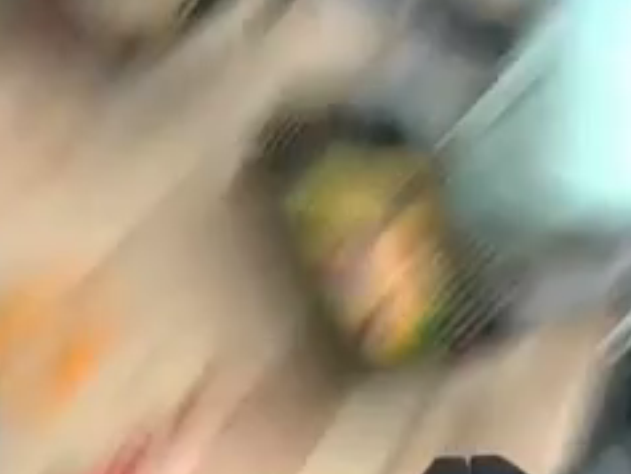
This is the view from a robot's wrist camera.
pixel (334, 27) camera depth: 612 mm
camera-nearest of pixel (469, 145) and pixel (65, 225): pixel (65, 225)
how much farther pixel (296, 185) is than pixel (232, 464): 68 mm
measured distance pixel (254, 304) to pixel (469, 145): 182 mm
